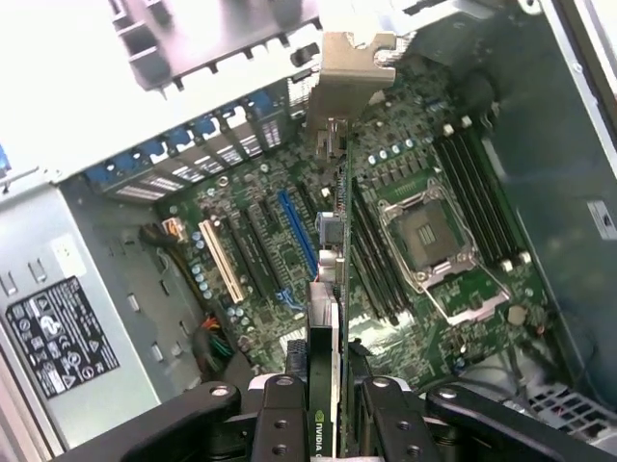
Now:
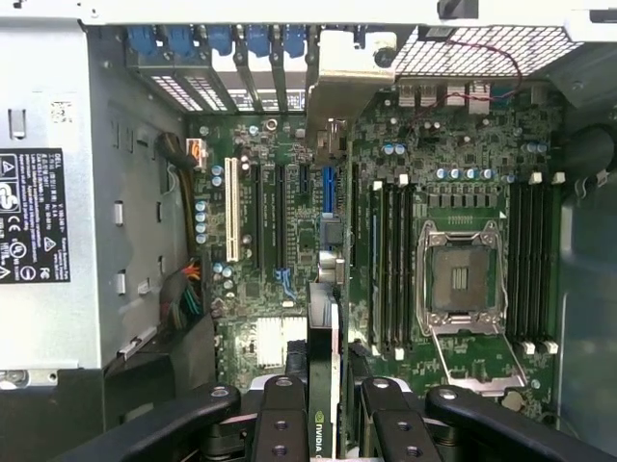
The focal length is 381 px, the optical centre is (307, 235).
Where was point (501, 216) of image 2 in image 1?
[437, 170]
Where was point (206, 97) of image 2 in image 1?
[163, 185]
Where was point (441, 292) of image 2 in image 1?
[416, 252]
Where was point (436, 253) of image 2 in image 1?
[398, 223]
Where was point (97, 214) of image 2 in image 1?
[119, 309]
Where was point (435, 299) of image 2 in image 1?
[414, 260]
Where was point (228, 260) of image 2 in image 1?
[236, 301]
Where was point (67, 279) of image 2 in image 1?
[117, 365]
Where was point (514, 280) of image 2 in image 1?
[471, 216]
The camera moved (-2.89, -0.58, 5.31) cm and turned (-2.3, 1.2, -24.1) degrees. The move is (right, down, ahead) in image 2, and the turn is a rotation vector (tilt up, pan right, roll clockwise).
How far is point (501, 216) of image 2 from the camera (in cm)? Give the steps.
Same point in image 1: (437, 170)
Lens distortion: small
With the camera's turn undone = (437, 170) rotated by (2.3, -1.2, 24.1) degrees = (447, 212)
Parallax in x = 447 - 501 = -54 px
Pixels from centre = 447 - 307 = 140 px
Depth = (focal length * move right - pixels from centre * move ahead) / parallax = (381 * (-2.89) - 140 * 5.31) / (-54) = (-1101.09 - 743.4) / (-54) = -1844.49 / (-54) = 34.2 cm
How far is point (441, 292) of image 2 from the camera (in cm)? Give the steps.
Same point in image 1: (416, 252)
Lens distortion: small
With the camera's turn undone = (416, 252) rotated by (2.3, -1.2, 24.1) degrees = (394, 278)
Parallax in x = 394 - 441 = -47 px
Pixels from centre = 394 - 307 = 87 px
Depth = (focal length * move right - pixels from centre * move ahead) / parallax = (381 * (-2.89) - 87 * 5.31) / (-47) = (-1101.09 - 461.97) / (-47) = -1563.06 / (-47) = 33.3 cm
